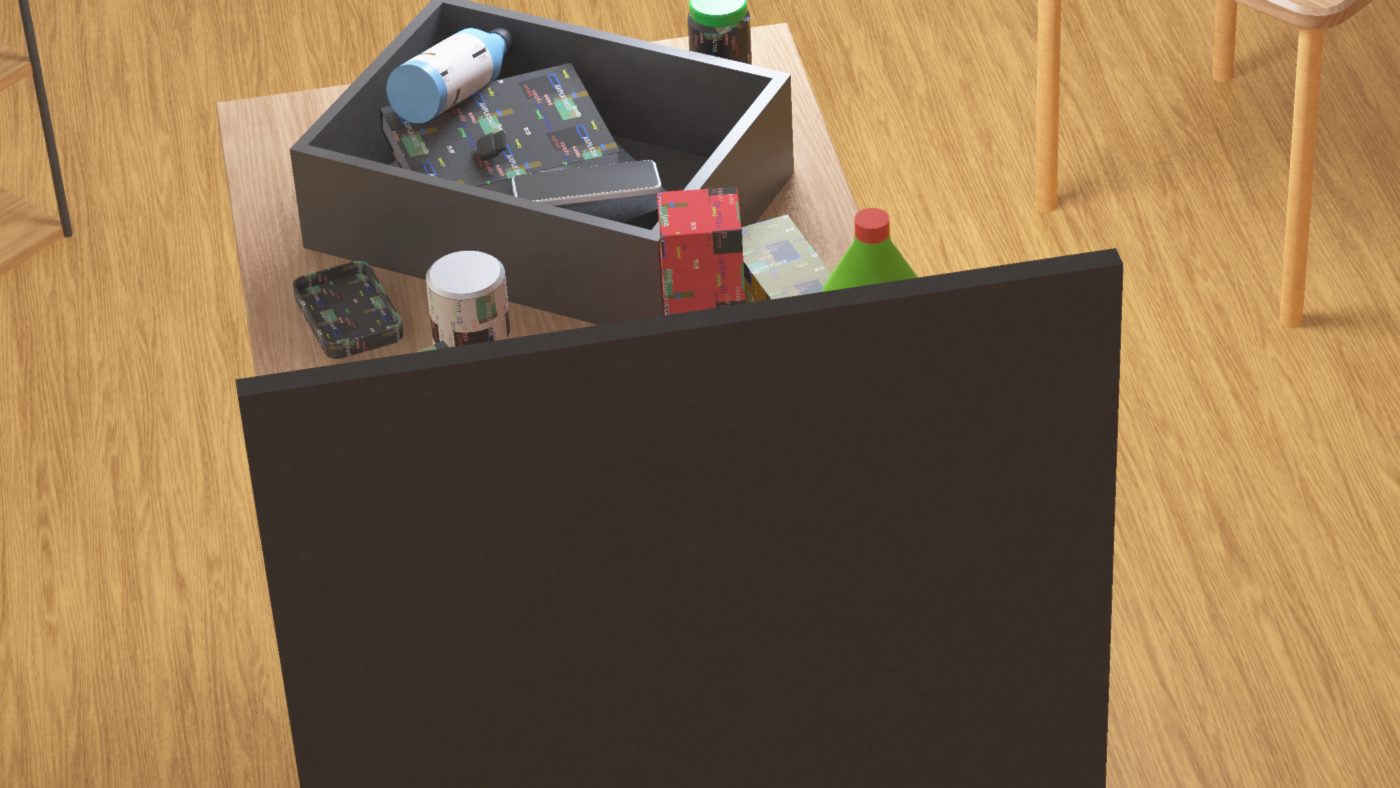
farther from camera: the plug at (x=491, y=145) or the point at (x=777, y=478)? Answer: the plug at (x=491, y=145)
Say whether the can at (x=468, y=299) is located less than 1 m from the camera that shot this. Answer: no
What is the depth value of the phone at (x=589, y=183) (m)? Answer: about 3.56 m
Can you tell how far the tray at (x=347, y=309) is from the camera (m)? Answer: about 3.56 m
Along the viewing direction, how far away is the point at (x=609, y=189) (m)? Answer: about 3.54 m
